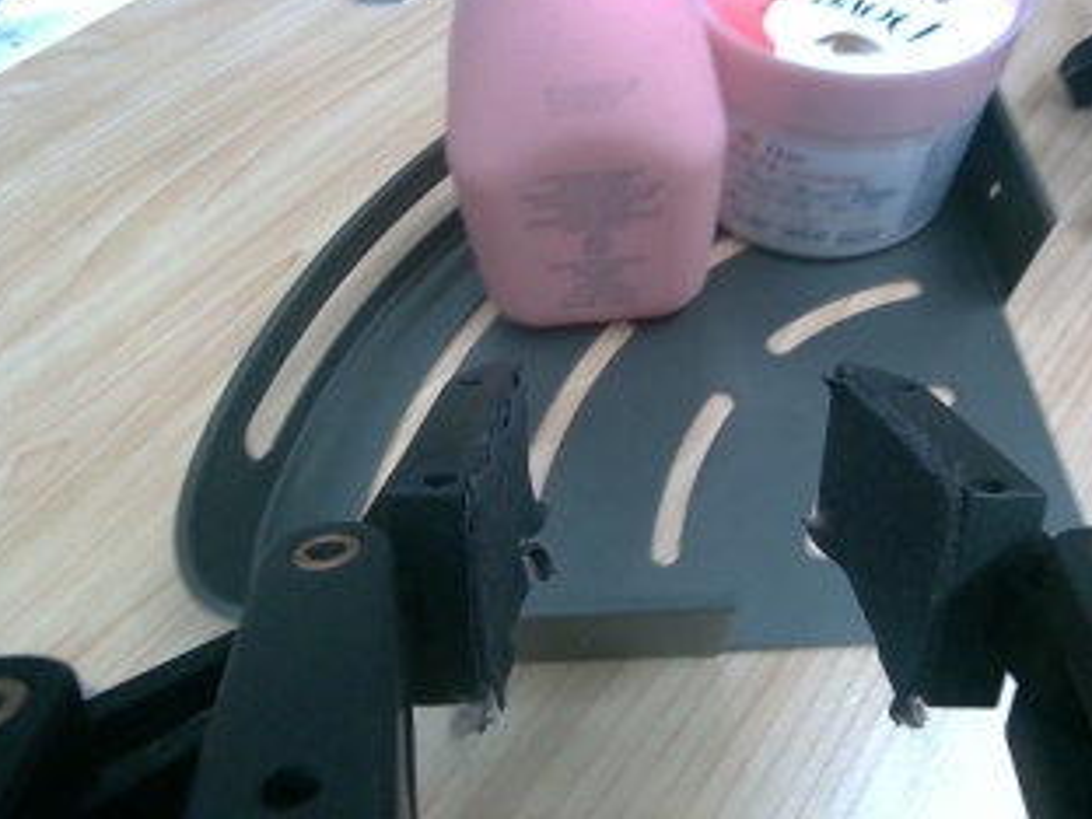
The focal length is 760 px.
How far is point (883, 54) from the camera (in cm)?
19.7
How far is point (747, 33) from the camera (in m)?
0.20
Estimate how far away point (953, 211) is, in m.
0.26
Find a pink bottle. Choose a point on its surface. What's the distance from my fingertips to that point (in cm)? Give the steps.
Where the fingertips would meet: at (673, 449), depth ≈ 11.4 cm
Pink bottle: at (586, 145), depth ≈ 17.4 cm
Ahead = object depth - fingertip depth = 17.4 - 11.4 = 6.0 cm
Right of the fingertips ≈ -1.5 cm
Down from the fingertips ≈ -6.6 cm
Total distance = sqrt(ahead^2 + right^2 + down^2) = sqrt(6.0^2 + (-1.5)^2 + (-6.6)^2) = 9.0 cm
